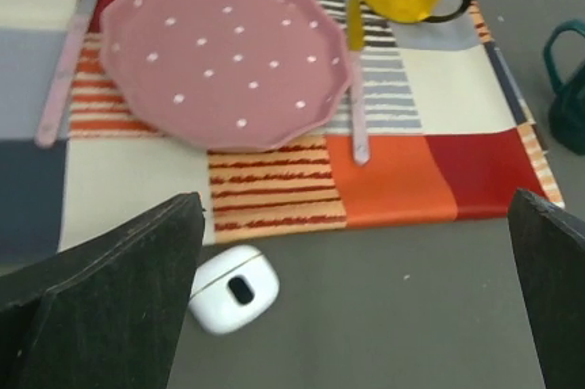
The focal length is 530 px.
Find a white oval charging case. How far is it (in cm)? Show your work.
Location: (236, 285)
Edge pixels: (193, 312), (271, 266)
Size in pixels = √((271 - 193)² + (312 - 266)²) = 91 px
True size ≈ 5.4 cm
Depth = focal length · true size / size in pixels = 530 · 5.4 / 91 = 31.5 cm
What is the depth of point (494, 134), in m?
0.478
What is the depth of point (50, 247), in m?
0.322
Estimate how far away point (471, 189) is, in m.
0.431
